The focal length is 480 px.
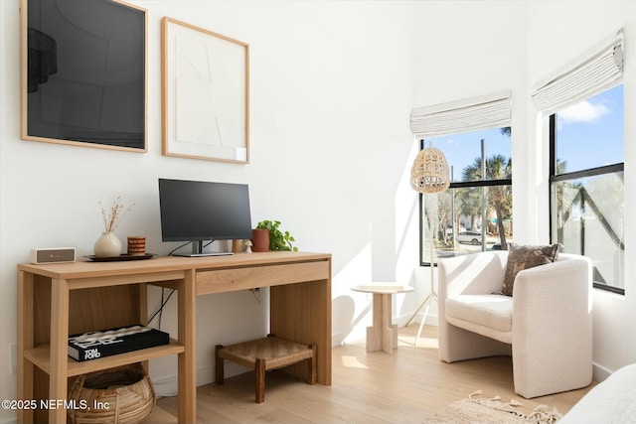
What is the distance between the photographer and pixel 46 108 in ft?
7.11

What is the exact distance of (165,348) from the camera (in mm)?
2096

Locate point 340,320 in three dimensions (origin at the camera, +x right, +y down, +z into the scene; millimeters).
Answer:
(171, 830, 3693)

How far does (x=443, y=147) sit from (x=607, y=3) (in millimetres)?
1938

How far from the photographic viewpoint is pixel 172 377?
8.56ft

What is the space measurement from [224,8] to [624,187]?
2.54m

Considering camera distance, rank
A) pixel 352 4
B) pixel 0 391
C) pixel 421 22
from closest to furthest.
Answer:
pixel 0 391 → pixel 352 4 → pixel 421 22

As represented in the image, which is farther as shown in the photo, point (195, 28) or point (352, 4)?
point (352, 4)

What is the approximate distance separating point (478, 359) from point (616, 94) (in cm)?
193

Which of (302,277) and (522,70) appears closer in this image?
(302,277)

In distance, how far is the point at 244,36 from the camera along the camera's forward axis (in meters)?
3.01

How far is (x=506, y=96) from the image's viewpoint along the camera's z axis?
3998mm

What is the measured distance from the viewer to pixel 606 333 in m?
2.84

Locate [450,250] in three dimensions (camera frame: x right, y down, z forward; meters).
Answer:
(1.25, 0.37, 4.55)

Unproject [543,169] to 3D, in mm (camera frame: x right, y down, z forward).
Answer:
(1750, -332, 3750)

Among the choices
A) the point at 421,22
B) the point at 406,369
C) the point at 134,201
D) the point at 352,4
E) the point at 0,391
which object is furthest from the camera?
the point at 421,22

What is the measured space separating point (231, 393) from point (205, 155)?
1.34 m

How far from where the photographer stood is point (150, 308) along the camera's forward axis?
8.35ft

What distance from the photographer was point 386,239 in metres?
4.16

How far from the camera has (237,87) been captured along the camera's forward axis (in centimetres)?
294

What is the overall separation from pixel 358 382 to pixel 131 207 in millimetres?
1609

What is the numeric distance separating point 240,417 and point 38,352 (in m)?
0.94

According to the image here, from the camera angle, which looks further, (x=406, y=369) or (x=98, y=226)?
(x=406, y=369)
